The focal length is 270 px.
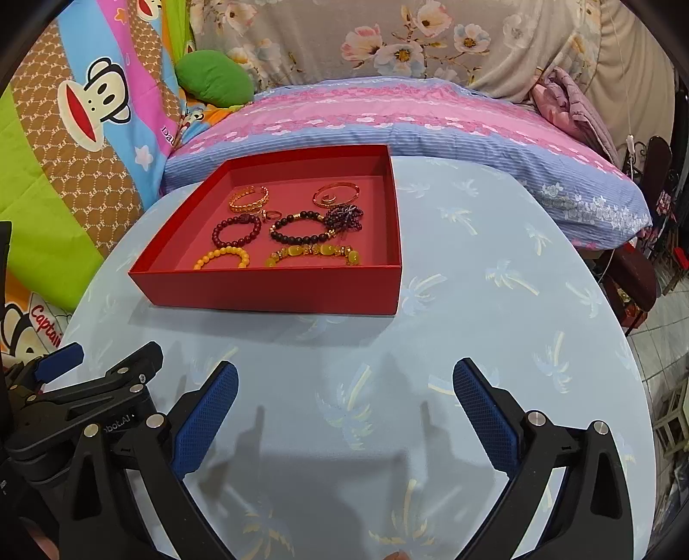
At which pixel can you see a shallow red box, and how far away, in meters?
(276, 288), 0.183 meters

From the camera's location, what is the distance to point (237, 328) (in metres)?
0.203

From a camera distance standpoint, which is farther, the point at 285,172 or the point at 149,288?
the point at 285,172

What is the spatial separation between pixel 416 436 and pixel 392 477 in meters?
0.030

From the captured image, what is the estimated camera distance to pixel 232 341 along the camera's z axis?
0.641 feet

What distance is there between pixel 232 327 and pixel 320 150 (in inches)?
10.25

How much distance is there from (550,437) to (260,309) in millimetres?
202

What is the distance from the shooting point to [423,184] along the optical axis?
329 millimetres

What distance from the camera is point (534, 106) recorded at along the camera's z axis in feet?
2.488

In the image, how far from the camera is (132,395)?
0.074 metres

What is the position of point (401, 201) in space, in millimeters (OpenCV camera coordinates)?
(66, -106, 303)

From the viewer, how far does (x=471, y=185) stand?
0.327 metres

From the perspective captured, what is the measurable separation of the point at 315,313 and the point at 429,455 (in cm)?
13.2

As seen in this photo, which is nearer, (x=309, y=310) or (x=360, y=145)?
(x=309, y=310)

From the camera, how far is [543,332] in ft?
0.570

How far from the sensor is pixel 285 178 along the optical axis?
364 mm

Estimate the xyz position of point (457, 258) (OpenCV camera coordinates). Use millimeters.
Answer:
(105, -30, 234)

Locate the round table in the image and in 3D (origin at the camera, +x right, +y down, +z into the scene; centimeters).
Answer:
(495, 302), at (12.5, 1.0, 19.8)

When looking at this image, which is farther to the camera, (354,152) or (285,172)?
(285,172)
